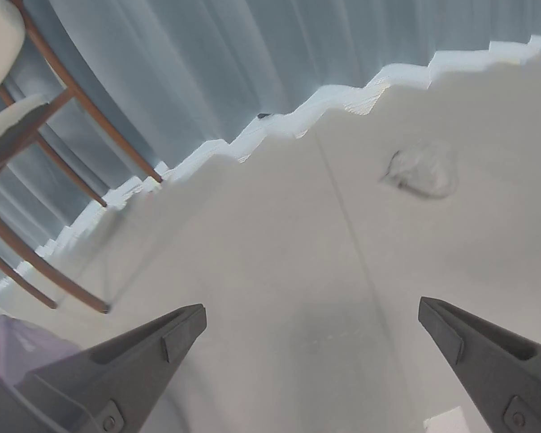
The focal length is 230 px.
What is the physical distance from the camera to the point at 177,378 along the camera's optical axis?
318 mm

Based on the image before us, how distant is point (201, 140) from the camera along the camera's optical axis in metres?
0.71

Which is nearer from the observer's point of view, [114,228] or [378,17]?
[378,17]

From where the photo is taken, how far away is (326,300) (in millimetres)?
292

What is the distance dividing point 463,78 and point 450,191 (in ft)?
1.36

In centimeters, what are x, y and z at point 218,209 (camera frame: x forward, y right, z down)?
(51.4, -11.3, -1.4)

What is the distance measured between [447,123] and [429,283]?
33.7cm

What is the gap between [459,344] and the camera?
0.06m

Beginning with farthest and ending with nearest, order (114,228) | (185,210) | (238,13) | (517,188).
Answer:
(114,228) → (185,210) → (238,13) → (517,188)

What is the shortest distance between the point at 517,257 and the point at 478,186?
0.13 metres

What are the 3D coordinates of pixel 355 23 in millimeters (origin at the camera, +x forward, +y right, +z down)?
(396, 176, -436)

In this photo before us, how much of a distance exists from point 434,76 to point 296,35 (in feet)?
1.29

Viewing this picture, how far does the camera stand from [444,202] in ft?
0.92

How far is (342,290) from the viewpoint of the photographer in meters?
0.29

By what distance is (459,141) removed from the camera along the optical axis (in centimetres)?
32.0

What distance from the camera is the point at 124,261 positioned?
574 millimetres

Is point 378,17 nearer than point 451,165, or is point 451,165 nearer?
point 451,165

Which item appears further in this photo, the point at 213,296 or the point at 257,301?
the point at 213,296

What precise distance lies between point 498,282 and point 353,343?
191mm

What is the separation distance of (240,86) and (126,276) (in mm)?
562

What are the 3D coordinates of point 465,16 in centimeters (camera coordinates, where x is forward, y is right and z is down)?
(34.9, 50.8, -54.6)

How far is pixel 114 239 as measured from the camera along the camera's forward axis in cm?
67.9

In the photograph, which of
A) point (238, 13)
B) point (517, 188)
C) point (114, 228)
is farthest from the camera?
point (114, 228)
